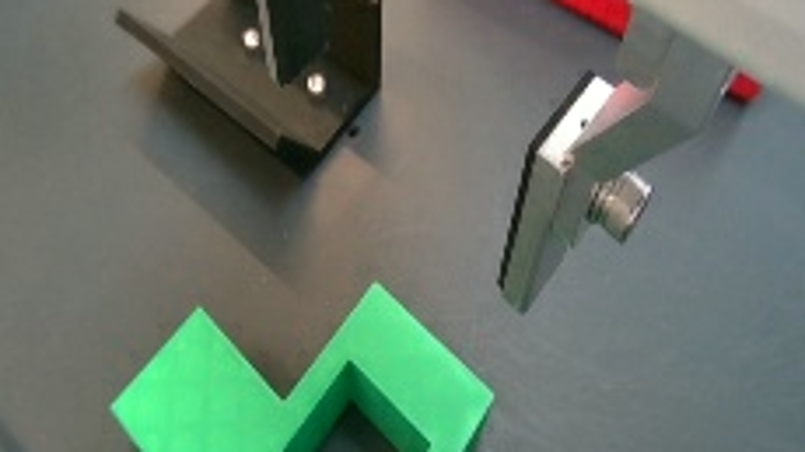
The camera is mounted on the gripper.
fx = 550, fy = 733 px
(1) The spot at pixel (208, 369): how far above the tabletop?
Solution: 1.2 inches.
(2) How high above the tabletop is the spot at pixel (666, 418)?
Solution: 0.0 inches.
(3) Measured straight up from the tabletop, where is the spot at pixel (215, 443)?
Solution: 1.2 inches.
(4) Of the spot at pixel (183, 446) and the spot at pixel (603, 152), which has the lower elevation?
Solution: The spot at pixel (183, 446).
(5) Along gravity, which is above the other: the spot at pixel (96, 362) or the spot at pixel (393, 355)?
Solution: The spot at pixel (393, 355).
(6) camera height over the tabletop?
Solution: 8.9 inches.
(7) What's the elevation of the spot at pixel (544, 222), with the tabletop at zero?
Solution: 5.1 inches.
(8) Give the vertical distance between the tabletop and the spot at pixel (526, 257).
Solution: 4.7 inches.
